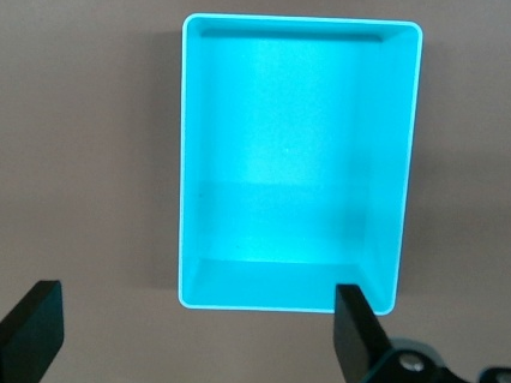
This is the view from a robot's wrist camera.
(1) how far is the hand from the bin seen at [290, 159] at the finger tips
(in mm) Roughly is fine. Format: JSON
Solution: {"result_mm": 422}
